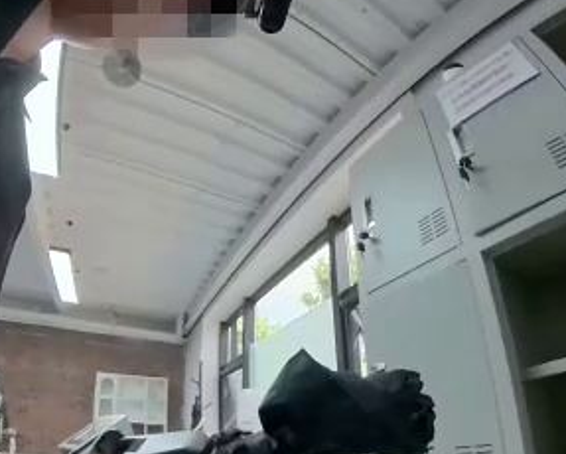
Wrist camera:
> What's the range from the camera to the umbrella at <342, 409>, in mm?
Roughly 197 mm.
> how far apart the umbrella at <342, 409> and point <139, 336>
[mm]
roughly 5101 mm
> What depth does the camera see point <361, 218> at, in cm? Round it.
Maybe 80 cm.
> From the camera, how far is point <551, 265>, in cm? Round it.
Maybe 48 cm.
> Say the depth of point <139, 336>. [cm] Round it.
Its depth is about 452 cm.
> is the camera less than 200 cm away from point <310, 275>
No
